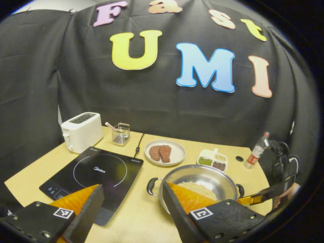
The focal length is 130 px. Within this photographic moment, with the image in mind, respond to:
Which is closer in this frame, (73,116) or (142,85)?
(142,85)

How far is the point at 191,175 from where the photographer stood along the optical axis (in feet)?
1.503

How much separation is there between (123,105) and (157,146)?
1.320ft

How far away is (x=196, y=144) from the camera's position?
0.772 m

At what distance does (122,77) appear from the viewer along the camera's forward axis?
0.753 meters

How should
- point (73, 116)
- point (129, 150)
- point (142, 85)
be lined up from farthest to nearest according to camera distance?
point (73, 116) → point (142, 85) → point (129, 150)

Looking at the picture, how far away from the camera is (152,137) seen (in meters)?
0.813

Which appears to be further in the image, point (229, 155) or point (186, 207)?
point (229, 155)

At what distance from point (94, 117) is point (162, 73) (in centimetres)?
50.8

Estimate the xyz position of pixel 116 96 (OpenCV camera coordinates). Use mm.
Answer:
(-315, -197, 809)

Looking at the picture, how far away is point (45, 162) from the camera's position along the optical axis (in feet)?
1.261

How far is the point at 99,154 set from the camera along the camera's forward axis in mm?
493

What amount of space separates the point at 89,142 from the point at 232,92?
0.930 metres

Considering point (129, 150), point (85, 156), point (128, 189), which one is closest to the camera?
point (128, 189)

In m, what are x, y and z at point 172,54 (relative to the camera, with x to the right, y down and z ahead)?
(0.092, -0.460, 0.664)

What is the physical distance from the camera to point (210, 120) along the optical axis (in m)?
0.791

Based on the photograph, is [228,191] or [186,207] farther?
[228,191]

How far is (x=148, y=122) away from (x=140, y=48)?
57.9 centimetres

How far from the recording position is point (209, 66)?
2.180 ft

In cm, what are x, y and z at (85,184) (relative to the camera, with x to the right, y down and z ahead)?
(-24.5, 24.7, 31.3)

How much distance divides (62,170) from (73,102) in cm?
75.0

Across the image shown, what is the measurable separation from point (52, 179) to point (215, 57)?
1.075m

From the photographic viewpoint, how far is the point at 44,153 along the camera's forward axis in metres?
0.678
